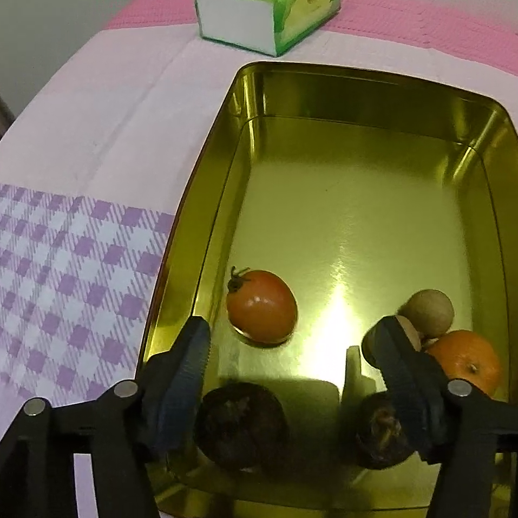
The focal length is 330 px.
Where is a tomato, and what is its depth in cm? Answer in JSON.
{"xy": [260, 302], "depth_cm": 13.9}
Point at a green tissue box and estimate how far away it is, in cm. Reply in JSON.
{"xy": [268, 4], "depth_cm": 22.5}
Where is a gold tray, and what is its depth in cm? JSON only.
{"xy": [368, 188], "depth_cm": 19.7}
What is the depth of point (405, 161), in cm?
20.7
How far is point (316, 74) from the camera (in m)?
0.187
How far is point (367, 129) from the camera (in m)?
0.219
